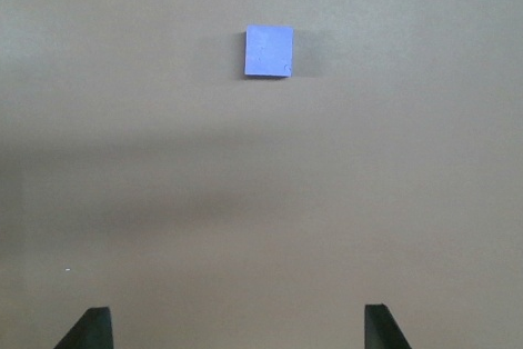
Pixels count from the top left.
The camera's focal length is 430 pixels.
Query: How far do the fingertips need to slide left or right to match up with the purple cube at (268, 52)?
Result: 1.5 centimetres right
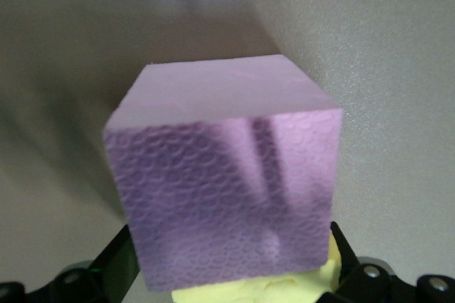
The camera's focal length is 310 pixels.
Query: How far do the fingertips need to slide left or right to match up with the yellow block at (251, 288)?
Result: 1.0 centimetres right
